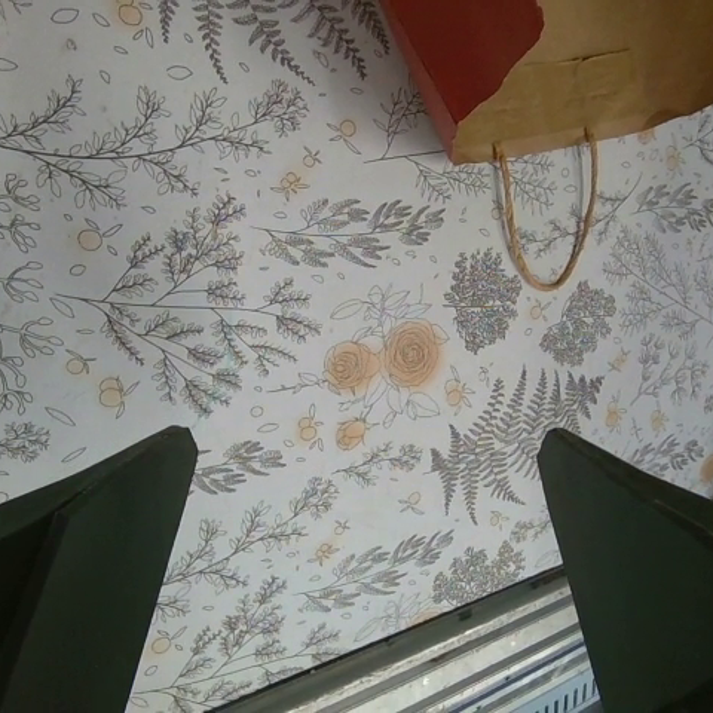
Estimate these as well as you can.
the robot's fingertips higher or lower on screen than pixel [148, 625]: Higher.
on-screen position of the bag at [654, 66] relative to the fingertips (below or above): Above.
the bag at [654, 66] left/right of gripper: Right.
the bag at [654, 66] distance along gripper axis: 293 mm.
